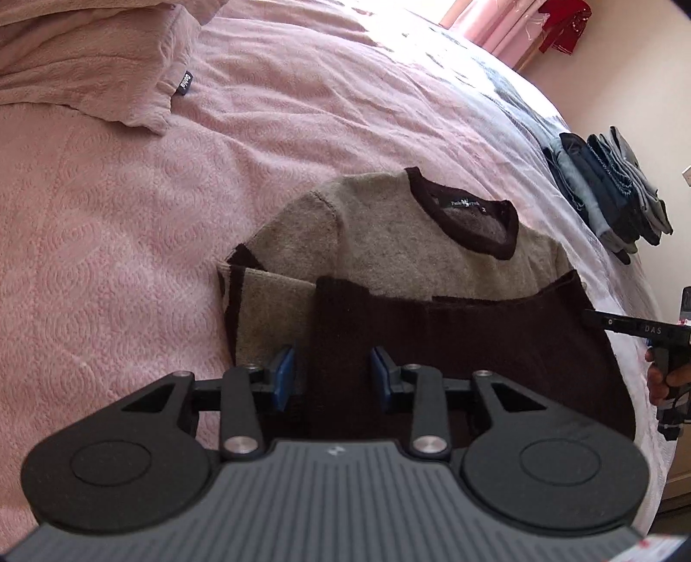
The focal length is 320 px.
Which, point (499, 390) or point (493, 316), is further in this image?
point (493, 316)

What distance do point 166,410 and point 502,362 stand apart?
228 mm

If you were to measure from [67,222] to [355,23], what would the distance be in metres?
0.598

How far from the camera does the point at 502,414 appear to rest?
0.223 feet

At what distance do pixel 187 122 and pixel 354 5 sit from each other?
0.593m

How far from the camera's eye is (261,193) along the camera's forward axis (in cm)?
21.8

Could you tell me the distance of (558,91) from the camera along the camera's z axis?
143.5 centimetres

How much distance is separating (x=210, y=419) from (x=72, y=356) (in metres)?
0.077

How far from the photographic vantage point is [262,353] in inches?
6.40

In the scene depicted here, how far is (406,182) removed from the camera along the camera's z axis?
25.8 cm

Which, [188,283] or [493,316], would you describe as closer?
[188,283]

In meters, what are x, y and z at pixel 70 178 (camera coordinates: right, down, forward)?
(-0.171, -0.066, 0.146)

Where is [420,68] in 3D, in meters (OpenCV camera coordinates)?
(0.155, -0.402, 0.502)

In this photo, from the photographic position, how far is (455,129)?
1.396ft

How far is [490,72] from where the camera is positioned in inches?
28.32

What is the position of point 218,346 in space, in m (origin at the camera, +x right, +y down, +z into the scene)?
(-0.064, 0.034, 0.162)

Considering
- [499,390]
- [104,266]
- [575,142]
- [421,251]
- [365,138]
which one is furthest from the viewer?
[575,142]

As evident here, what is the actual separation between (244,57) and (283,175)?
19.8 cm

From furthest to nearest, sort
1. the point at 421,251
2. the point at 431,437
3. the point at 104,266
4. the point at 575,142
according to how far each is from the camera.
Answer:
the point at 575,142 > the point at 421,251 > the point at 104,266 > the point at 431,437

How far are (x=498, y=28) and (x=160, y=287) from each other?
6.509 ft

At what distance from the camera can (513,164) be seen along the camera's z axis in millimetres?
446

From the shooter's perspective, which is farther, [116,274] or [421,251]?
[421,251]

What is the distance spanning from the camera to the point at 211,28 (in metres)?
0.309
